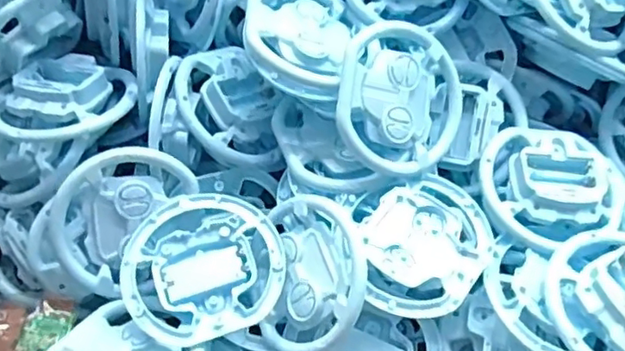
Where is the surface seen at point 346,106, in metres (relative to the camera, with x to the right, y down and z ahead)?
(0.022, -0.045, 0.407)

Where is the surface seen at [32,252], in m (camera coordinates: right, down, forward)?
(-0.195, 0.053, 0.429)

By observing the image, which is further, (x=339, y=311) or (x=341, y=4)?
(x=341, y=4)

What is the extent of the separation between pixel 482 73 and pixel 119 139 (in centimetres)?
29.1

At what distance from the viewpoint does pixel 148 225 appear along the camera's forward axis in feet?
1.387

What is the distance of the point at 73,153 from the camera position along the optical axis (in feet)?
1.430

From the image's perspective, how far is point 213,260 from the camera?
0.420 meters

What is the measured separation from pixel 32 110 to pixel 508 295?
34.3 centimetres

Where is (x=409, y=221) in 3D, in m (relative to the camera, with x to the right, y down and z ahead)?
(0.066, 0.031, 0.421)

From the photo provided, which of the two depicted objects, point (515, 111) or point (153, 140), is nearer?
point (153, 140)

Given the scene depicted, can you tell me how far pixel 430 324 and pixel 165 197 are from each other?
20.1 cm

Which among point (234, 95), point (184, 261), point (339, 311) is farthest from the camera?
point (234, 95)

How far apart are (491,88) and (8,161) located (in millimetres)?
359

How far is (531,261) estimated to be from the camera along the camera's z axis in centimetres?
41.0

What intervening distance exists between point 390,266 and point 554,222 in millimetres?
119

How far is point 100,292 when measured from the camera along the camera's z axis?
0.422m

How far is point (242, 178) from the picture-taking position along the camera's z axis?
0.464 m

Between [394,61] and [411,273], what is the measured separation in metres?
0.144

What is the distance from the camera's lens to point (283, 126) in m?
0.457

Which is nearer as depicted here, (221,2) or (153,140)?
(153,140)

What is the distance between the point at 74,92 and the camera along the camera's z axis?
421 millimetres

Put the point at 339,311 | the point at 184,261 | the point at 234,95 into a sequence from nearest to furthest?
1. the point at 339,311
2. the point at 184,261
3. the point at 234,95

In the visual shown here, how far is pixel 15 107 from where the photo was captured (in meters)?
0.428
